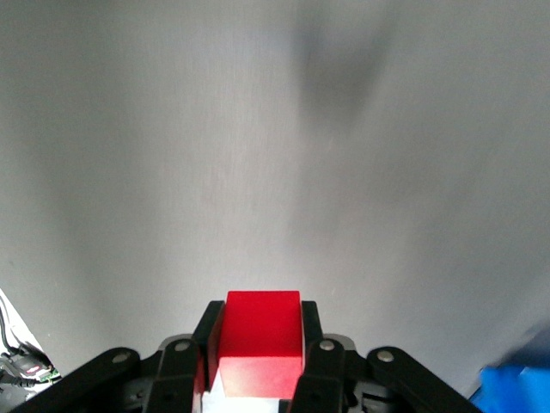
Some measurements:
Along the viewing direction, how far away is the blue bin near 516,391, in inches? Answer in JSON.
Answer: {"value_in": 15.2}
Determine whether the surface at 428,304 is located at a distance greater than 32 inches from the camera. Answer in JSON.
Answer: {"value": false}
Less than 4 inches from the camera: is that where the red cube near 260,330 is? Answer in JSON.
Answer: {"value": false}
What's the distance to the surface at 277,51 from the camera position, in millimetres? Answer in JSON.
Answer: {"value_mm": 200}
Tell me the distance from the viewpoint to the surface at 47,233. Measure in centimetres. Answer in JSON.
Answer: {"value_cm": 30.9}
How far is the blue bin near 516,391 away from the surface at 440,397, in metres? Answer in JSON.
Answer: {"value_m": 0.414}
